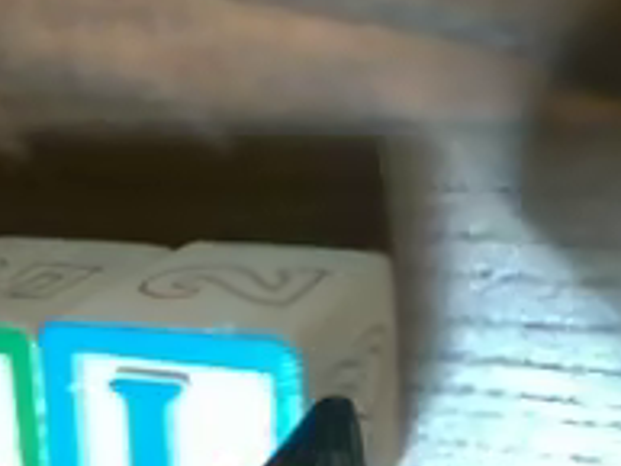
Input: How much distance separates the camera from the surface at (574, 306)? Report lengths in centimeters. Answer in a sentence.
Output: Measured from the camera, the surface at (574, 306) is 12.8 cm away.
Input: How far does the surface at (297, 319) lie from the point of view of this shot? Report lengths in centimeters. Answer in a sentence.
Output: From the lens, the surface at (297, 319) is about 11.6 cm away.
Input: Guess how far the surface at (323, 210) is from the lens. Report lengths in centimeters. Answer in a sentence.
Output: Seen from the camera, the surface at (323, 210) lies at a depth of 13.8 cm.
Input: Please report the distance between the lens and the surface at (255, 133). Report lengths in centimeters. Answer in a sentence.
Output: The distance from the camera to the surface at (255, 133) comes out to 13.9 cm.
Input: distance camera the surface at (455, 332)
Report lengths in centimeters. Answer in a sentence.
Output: The depth at the surface at (455, 332) is 13.5 cm.
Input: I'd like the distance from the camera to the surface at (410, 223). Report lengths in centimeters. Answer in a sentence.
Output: In camera coordinates, the surface at (410, 223) has a depth of 13.3 cm.
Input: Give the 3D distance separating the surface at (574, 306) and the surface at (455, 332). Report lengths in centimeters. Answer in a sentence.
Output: A straight line from the surface at (574, 306) to the surface at (455, 332) would be 1.6 cm long.
